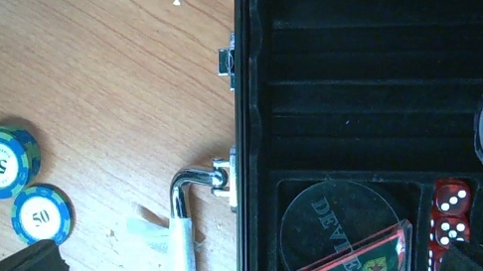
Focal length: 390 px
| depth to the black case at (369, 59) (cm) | 19.6 |
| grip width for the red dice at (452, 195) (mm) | 16 |
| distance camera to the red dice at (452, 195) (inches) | 7.2 |
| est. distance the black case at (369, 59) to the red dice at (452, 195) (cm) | 7.6 |
